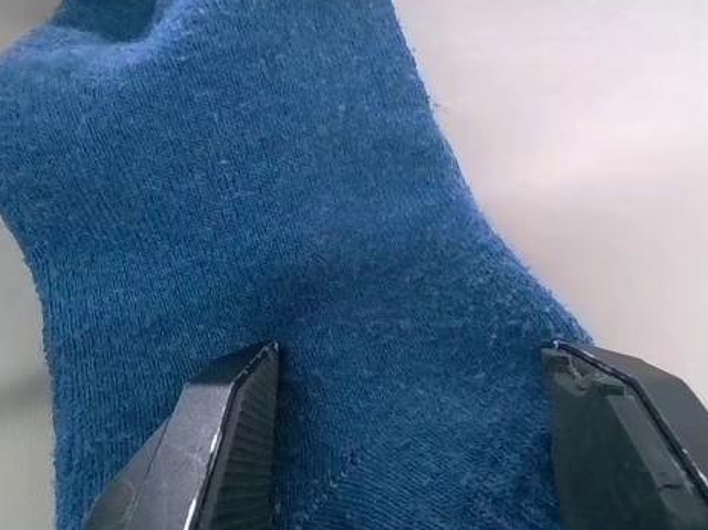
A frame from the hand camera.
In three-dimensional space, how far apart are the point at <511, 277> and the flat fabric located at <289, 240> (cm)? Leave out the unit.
3.8

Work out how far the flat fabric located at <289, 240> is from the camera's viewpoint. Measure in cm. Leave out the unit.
10.5

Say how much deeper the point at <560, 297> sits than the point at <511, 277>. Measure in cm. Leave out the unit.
2.1

